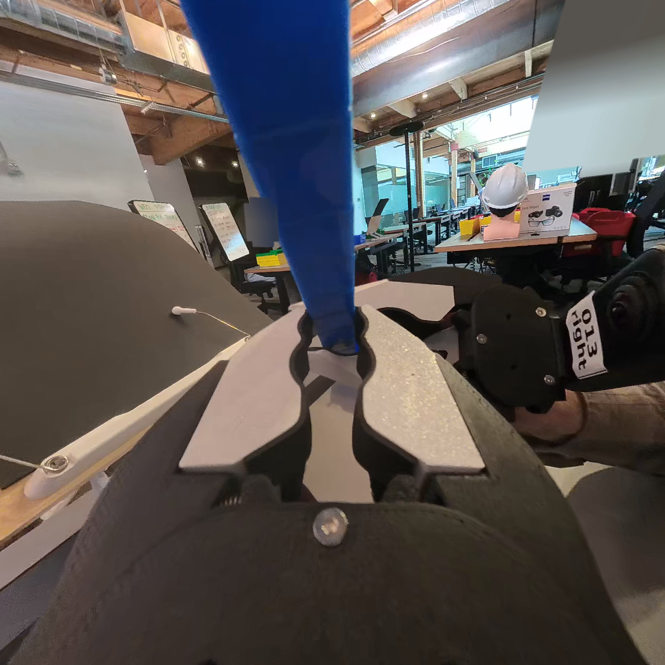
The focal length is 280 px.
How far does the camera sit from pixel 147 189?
13.275ft

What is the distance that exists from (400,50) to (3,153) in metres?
4.381

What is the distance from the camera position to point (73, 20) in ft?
6.929

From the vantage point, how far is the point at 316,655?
0.037 meters

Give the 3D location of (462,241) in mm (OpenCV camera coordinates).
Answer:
(825, -576, 1776)

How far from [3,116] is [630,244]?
225.35 inches

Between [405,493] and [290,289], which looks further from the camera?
[290,289]

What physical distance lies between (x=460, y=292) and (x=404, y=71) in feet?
15.854

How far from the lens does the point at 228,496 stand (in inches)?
2.39

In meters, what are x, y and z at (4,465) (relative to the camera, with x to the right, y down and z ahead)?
(-0.207, 0.084, 0.176)

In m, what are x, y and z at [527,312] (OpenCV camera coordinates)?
(0.116, -0.012, 0.166)

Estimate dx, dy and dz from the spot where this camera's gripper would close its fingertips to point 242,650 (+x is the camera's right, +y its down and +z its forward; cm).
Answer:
(-1.3, 5.3, -10.6)

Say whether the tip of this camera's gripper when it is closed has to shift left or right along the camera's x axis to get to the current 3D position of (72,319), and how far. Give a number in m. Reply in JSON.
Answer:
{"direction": "left", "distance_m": 0.241}

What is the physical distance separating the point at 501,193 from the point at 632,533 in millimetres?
1662

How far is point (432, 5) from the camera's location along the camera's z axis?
110.84 inches

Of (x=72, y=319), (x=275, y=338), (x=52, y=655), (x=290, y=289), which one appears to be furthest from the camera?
(x=290, y=289)

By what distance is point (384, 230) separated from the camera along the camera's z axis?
443.8 cm

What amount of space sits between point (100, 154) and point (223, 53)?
5107 mm

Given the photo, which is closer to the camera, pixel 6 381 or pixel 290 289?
pixel 6 381

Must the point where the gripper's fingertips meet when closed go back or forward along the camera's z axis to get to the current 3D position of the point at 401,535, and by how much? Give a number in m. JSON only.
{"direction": "back", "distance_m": 0.095}

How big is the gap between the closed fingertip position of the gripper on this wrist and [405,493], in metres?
0.097

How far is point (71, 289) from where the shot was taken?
0.921 feet

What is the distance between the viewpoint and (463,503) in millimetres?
56

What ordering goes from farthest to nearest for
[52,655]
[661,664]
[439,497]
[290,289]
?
[290,289], [661,664], [439,497], [52,655]

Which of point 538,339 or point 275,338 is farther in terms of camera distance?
point 538,339

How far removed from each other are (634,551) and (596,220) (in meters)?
2.419

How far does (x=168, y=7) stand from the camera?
301.9 centimetres
